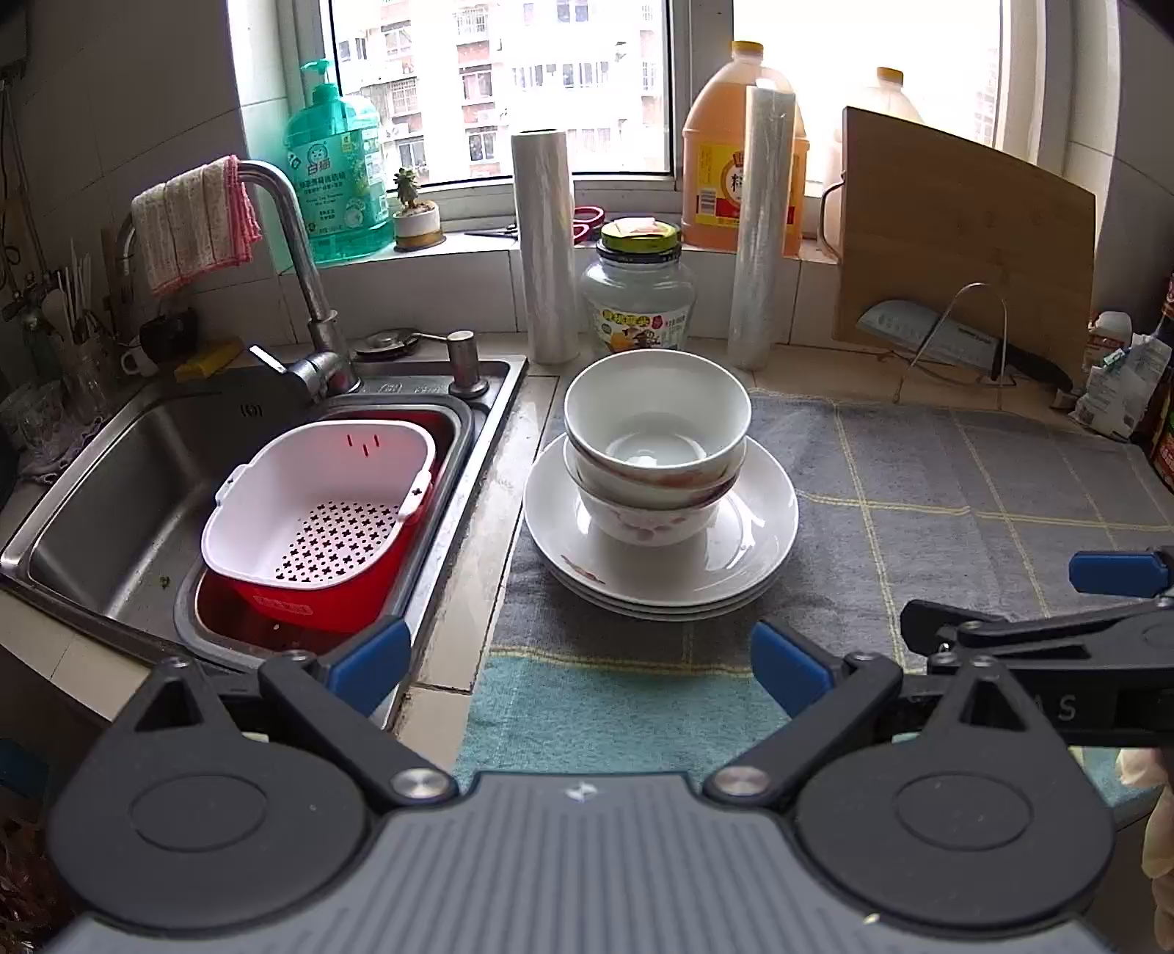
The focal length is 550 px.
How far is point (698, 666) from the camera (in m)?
0.312
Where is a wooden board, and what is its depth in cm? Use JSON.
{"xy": [960, 220], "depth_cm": 42.0}
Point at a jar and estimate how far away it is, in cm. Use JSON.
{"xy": [637, 293], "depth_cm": 49.1}
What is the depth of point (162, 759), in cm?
4.9
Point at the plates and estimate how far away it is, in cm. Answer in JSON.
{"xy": [660, 565], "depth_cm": 34.2}
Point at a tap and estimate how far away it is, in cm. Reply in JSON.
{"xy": [294, 243], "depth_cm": 45.6}
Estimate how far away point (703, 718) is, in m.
0.287
